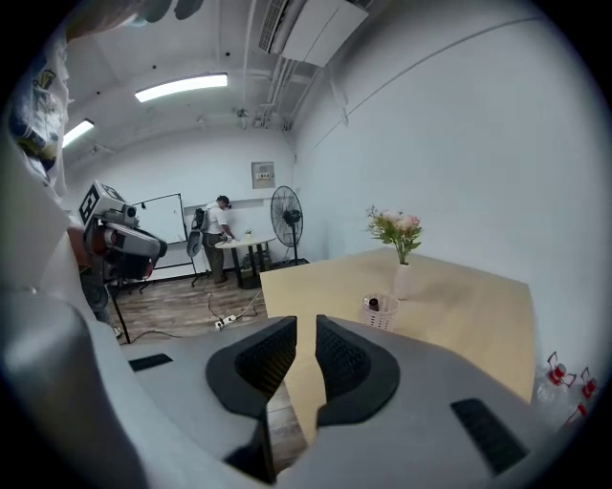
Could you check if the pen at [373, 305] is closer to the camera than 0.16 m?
Nope.
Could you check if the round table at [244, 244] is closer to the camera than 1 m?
Nope.
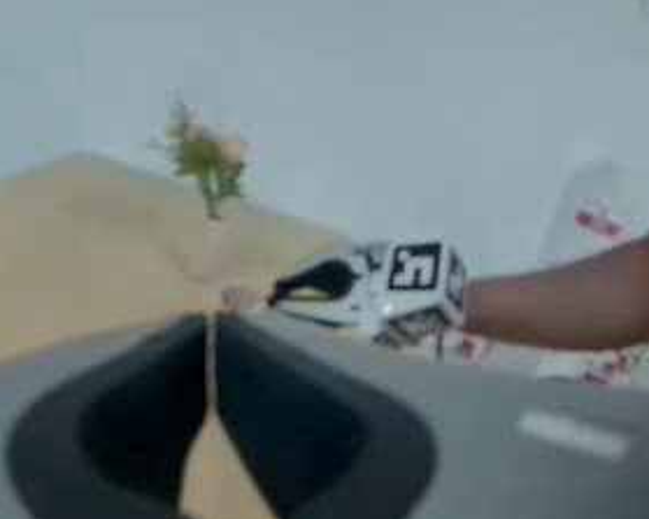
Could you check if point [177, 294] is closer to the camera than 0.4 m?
Nope.
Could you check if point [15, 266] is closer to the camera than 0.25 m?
Nope.
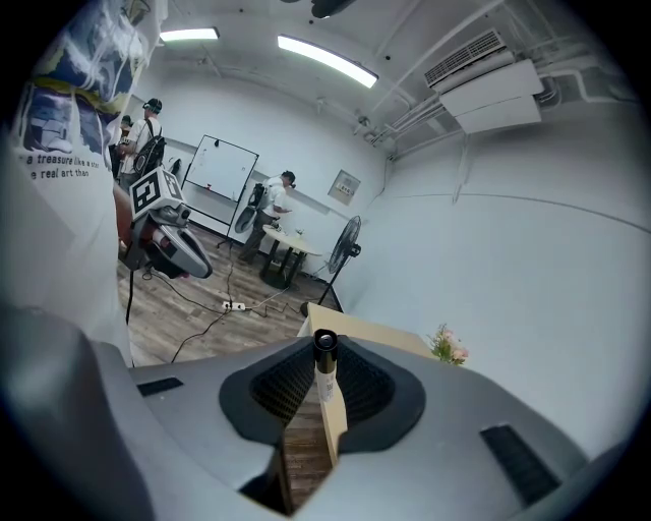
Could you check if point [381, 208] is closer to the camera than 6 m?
Yep.
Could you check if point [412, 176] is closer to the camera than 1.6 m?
Nope.
